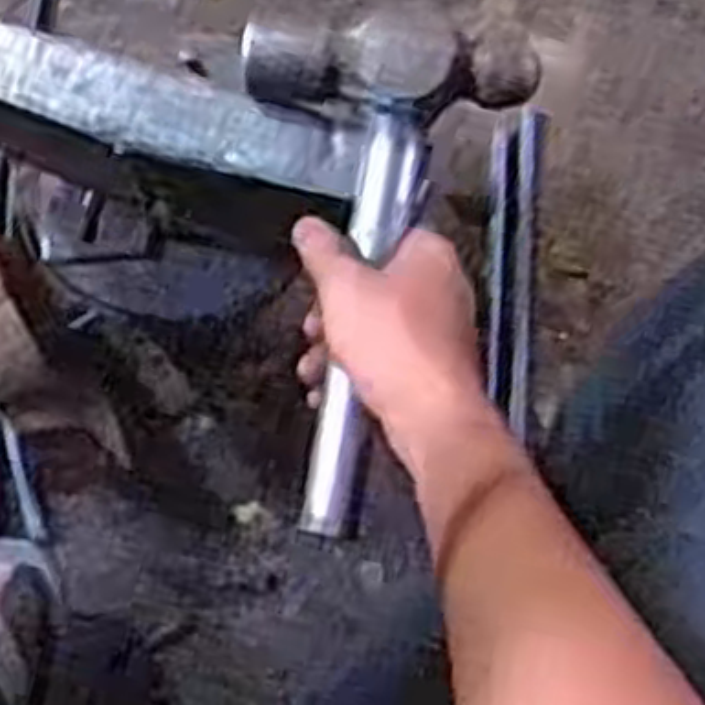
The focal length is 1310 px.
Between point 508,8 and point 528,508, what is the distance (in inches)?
26.57

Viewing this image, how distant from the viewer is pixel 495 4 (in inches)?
40.95

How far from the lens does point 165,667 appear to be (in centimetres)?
93.4

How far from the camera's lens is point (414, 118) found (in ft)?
1.989

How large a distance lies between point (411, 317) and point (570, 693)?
7.22 inches

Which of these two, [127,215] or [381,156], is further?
[127,215]

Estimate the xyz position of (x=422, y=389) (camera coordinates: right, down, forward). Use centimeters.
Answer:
(2.8, 1.4, 52.6)

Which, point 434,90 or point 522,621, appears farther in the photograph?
point 434,90

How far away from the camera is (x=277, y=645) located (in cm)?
92.8

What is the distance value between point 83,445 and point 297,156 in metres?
0.401

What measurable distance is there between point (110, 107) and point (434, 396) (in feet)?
0.768

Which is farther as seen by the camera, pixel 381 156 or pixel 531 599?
pixel 381 156

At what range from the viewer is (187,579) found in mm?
945

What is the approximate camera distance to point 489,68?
0.601m

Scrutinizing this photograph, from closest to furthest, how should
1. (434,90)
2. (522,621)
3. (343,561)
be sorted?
1. (522,621)
2. (434,90)
3. (343,561)

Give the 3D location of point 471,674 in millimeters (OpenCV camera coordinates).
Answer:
(39, 105, 442)

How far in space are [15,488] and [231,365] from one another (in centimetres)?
17.4

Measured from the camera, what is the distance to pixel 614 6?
3.501 ft

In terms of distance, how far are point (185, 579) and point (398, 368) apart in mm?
458

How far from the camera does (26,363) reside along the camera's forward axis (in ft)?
2.621

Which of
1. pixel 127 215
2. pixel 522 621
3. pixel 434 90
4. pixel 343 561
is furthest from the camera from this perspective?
pixel 343 561

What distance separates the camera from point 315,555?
93.4cm

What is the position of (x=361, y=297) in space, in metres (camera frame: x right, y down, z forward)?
(0.004, -0.024, 0.557)
